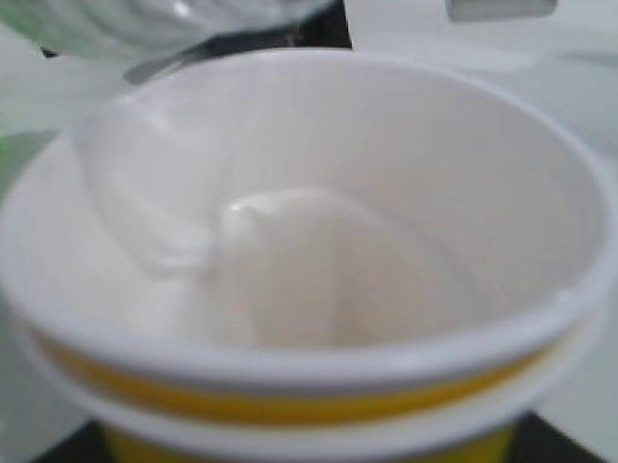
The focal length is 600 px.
[INFO] camera-to-pixel x=594, y=101 distance: 0.280 m
[INFO] pixel x=612, y=365/pixel x=610, y=116 closer to camera: pixel x=612, y=365
[INFO] pixel x=4, y=151 depth estimate: 0.256 m
